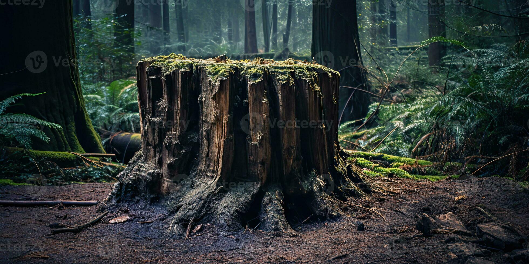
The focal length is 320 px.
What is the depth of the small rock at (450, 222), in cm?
282.6
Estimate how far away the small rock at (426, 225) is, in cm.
277.7
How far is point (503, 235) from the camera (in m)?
2.385
